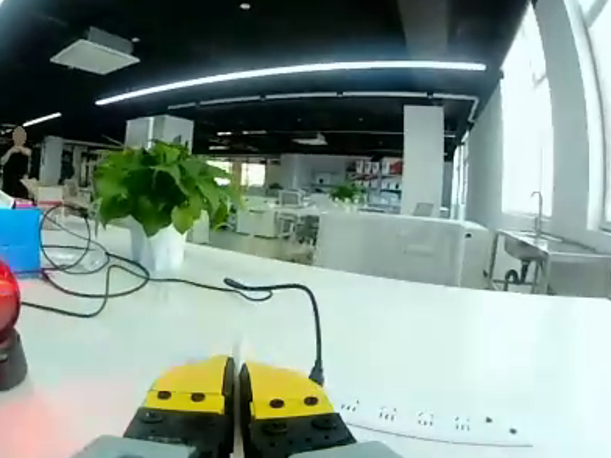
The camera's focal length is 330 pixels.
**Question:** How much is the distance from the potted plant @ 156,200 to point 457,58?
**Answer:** 386.1 centimeters

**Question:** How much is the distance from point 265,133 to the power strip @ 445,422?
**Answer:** 493.4 centimeters

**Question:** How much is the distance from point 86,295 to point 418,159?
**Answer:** 492.7 centimeters

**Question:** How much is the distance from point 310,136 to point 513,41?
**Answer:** 325.4 centimeters

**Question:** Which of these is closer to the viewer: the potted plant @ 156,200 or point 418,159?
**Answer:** the potted plant @ 156,200

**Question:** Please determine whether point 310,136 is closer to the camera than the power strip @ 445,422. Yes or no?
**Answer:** no

